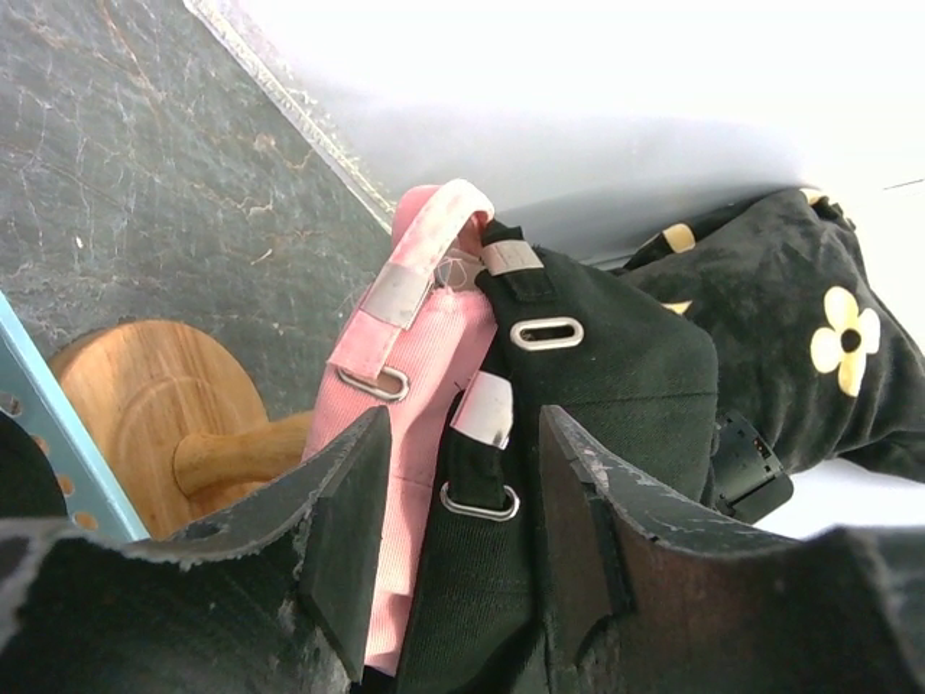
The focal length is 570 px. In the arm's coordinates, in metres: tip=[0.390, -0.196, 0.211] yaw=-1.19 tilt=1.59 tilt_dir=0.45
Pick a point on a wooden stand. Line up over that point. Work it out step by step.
Wooden stand: at (168, 405)
Where the gripper would land: (104, 495)
Offset right in the picture ≈ 0.047 m
Offset up in the picture ≈ 0.086 m
Picture right, in the arm's axes = (cos(yaw), sin(yaw)) = (cos(-1.19), sin(-1.19)) = (0.372, -0.928)
Picture up, in the arm's axes = (-sin(yaw), cos(yaw)) = (0.928, 0.372)
Move = offset right × picture right + offset up × picture up = 0.047 × (0.372, -0.928) + 0.086 × (0.928, 0.372) = (0.097, -0.012) m
Goal = tip + move = (0.390, -0.196) + (0.097, -0.012) = (0.487, -0.208) m
Distance to move = √(0.097² + (-0.012)²) = 0.098 m
Lined up to begin with (within 0.02 m)? 0.098 ≥ 0.02, so no
